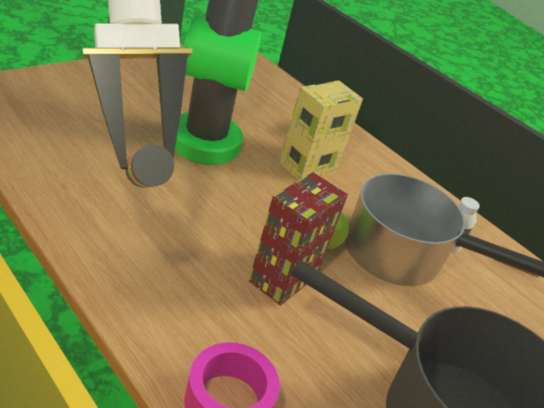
distance from camera to the bottle seen at (150, 167):
62.9 centimeters
depth diff the spot at pixel (521, 186) - the spot at pixel (264, 232):
45.2 centimeters
3D distance between the box seen at (320, 128) and the spot at pixel (542, 358):
50.0 centimeters
foreground pick, the spot at pixel (237, 99) vs the box seen at (320, 128):
the box seen at (320, 128)
est. distance the bottle seen at (150, 167) to the spot at pixel (237, 99):
72.0 centimeters
